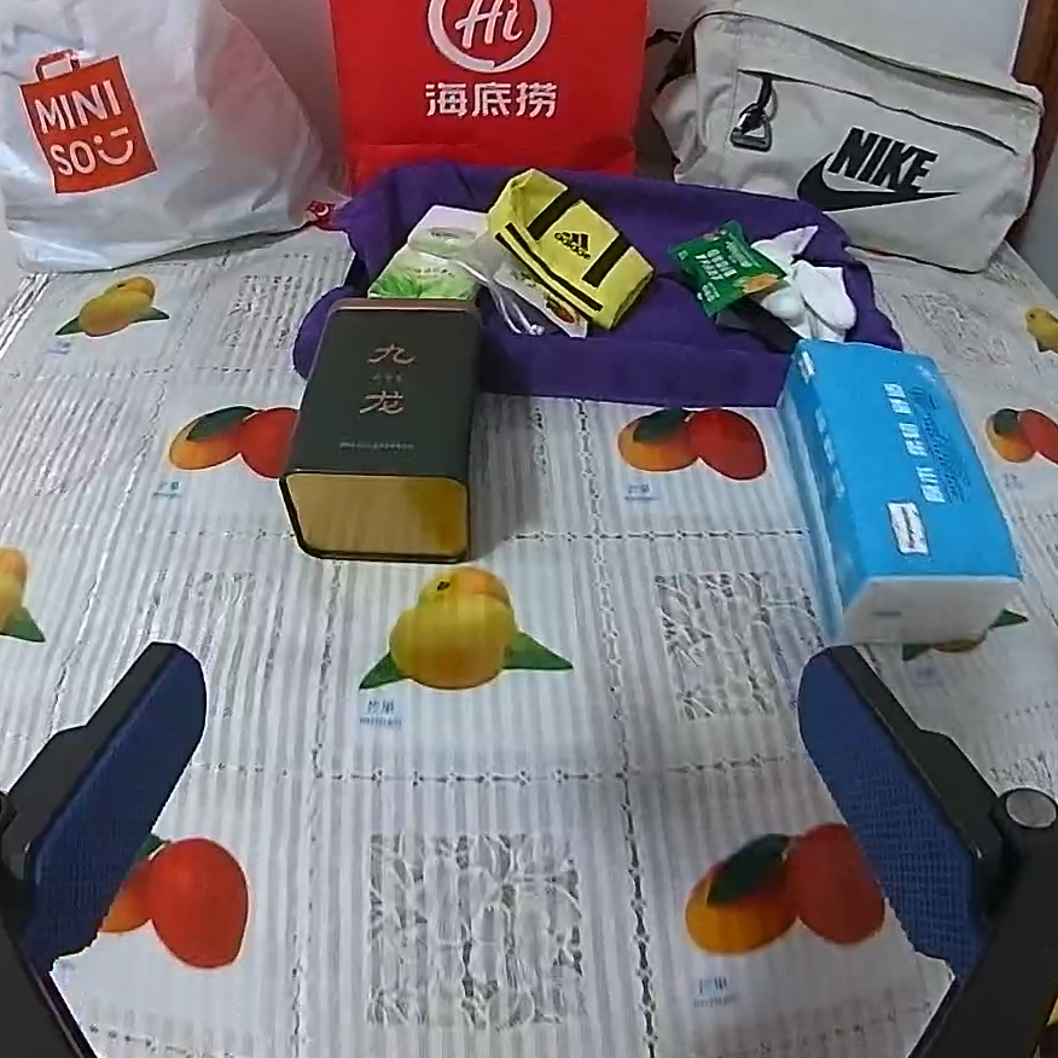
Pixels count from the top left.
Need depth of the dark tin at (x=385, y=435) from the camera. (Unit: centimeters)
About 31 centimeters.
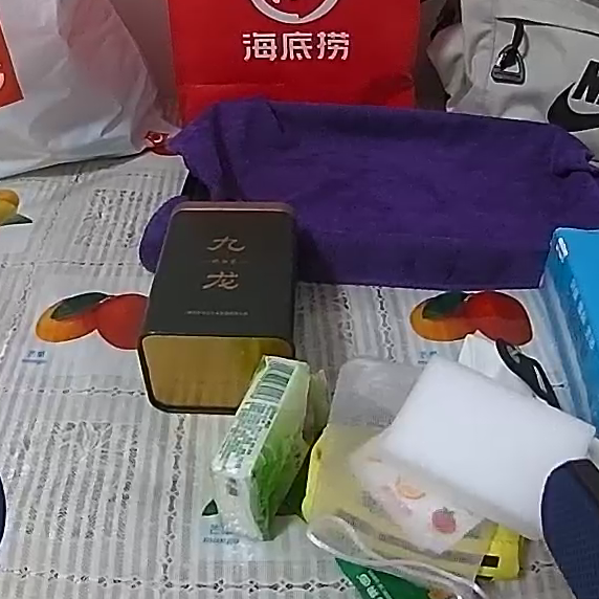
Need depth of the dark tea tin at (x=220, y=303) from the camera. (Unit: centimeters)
About 33 centimeters.
